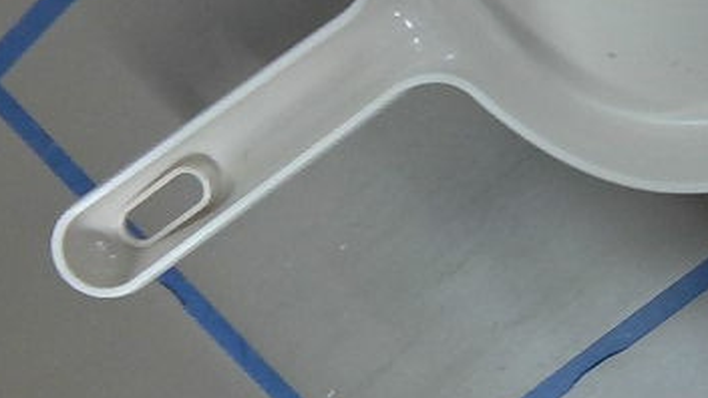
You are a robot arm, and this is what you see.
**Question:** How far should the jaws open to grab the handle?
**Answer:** 3.0 centimetres.

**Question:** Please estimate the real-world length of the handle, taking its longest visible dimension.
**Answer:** 12.8 centimetres.

